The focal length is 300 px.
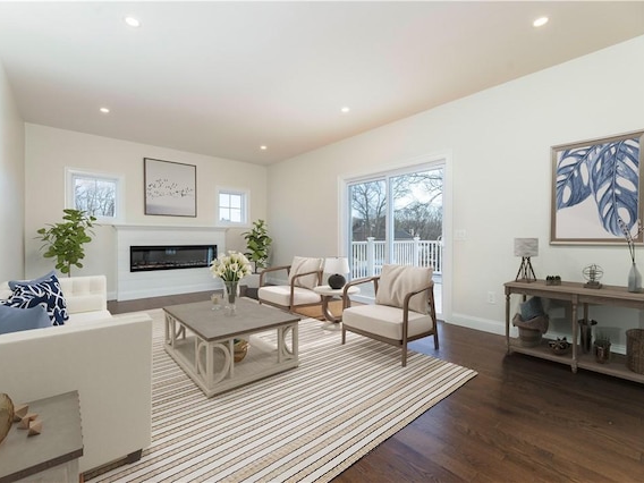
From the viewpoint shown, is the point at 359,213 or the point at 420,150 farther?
the point at 359,213

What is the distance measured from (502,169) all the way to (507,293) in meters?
1.46

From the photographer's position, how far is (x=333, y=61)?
2957 millimetres

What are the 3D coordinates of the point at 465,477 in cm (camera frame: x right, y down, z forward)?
(68, 112, 145)

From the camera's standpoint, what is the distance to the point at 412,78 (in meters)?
3.29

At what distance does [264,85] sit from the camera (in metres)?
3.42

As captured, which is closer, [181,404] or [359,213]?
[181,404]

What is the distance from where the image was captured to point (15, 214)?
148 inches

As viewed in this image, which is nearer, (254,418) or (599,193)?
(254,418)

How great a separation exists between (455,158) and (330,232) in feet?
8.28

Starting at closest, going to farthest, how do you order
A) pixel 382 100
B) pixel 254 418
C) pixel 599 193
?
pixel 254 418
pixel 599 193
pixel 382 100

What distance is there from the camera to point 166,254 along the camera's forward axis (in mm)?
5925

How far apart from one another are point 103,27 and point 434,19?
8.78 ft

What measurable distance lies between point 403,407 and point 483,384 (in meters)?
0.78

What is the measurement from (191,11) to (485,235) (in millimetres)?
3619

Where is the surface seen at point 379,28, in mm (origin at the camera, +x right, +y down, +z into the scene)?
(468, -1746, 2497)

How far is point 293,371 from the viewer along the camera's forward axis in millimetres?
2533

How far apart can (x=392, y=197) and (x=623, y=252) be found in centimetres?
271

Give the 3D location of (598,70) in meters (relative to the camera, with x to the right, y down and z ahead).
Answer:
(2.56, -1.58, 2.86)

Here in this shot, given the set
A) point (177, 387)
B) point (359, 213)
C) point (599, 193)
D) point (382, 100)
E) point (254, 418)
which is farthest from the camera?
point (359, 213)

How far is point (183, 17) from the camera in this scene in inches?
92.4

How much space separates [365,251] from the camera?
5.31 meters

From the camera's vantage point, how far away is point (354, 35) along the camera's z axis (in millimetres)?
2572
